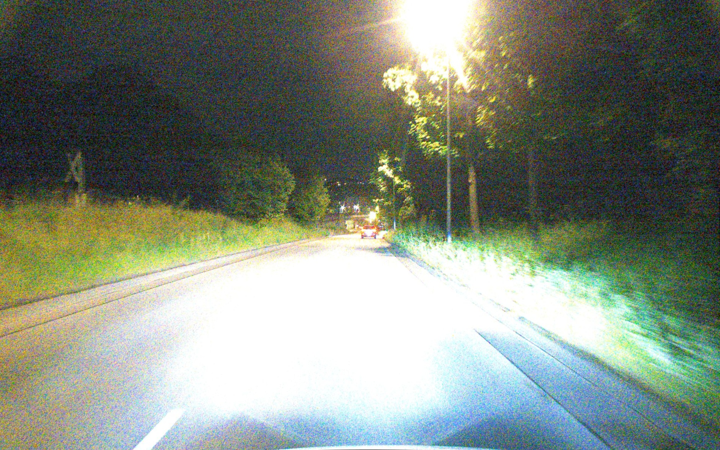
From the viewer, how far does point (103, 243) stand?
1534 centimetres

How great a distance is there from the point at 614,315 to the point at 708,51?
356cm

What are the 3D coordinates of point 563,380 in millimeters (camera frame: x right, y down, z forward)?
(1981, 1520, 6076)

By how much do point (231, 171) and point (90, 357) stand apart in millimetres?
34410

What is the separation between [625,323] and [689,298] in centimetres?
196

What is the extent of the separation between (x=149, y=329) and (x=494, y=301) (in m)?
5.80

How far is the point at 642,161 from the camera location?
2173cm

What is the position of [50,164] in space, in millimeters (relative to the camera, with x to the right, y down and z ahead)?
(-20832, -3582, 39960)

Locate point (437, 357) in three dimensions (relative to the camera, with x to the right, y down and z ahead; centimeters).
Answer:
(84, 152, 708)

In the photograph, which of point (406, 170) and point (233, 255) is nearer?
point (233, 255)

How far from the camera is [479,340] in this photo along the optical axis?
26.8ft

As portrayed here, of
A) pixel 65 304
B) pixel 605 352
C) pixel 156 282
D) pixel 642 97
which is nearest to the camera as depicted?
pixel 605 352

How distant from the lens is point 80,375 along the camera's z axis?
19.9 ft

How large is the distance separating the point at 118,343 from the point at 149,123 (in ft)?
170

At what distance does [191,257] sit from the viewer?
1952 cm

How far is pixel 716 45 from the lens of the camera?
752cm

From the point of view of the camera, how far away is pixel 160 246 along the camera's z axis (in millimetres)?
18763

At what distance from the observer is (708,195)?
17791mm

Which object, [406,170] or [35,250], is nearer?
[35,250]

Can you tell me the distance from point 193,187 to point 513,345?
215 ft

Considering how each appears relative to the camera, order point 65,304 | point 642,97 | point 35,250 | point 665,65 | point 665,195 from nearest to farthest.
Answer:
point 665,65 < point 65,304 < point 35,250 < point 642,97 < point 665,195

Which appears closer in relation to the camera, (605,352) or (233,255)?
(605,352)

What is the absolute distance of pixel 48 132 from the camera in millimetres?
39071
